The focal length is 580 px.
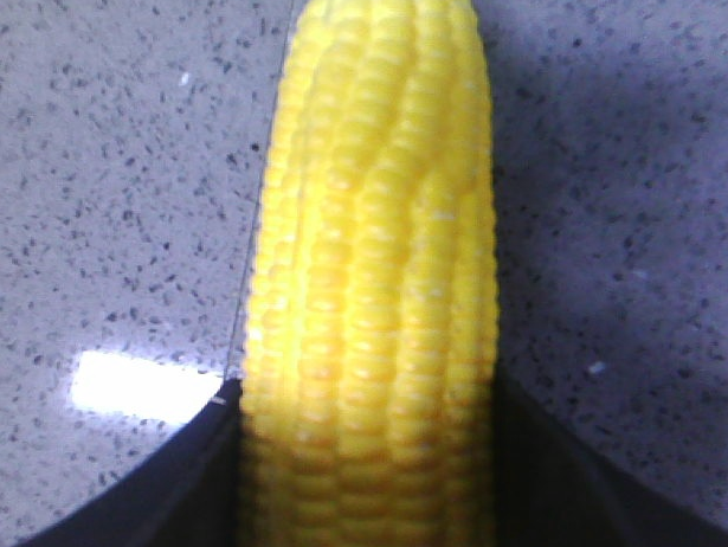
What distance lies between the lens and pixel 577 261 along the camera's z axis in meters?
0.144

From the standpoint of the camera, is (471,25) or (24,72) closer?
(471,25)

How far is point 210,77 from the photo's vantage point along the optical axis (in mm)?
150

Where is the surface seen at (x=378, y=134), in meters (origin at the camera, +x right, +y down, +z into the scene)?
(0.002, -0.024, 0.098)

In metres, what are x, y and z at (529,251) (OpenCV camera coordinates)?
(0.041, -0.005, 0.145)

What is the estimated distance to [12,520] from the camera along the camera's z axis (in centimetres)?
15.1

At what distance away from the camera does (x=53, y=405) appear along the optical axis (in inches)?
5.94

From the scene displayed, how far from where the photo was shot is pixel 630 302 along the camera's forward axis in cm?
14.3

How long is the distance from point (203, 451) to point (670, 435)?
11.2cm

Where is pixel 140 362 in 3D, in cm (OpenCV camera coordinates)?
(-5.7, 2.3, 15.0)

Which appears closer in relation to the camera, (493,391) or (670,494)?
(493,391)

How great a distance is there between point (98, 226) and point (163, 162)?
2.4 centimetres

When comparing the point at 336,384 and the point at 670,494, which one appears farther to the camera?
the point at 670,494

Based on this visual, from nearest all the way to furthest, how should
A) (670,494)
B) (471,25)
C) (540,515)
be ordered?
(540,515), (471,25), (670,494)

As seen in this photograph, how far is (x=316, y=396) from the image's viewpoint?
0.092 m

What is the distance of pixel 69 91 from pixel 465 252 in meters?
0.117

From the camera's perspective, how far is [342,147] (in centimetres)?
9.8

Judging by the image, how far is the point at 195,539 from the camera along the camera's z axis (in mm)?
65

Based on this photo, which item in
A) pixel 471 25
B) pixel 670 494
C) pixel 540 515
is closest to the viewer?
pixel 540 515

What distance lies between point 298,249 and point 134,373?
0.250 feet

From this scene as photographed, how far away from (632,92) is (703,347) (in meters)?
0.064

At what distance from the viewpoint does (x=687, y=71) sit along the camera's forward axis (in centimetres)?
14.3

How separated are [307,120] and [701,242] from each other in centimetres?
10.1
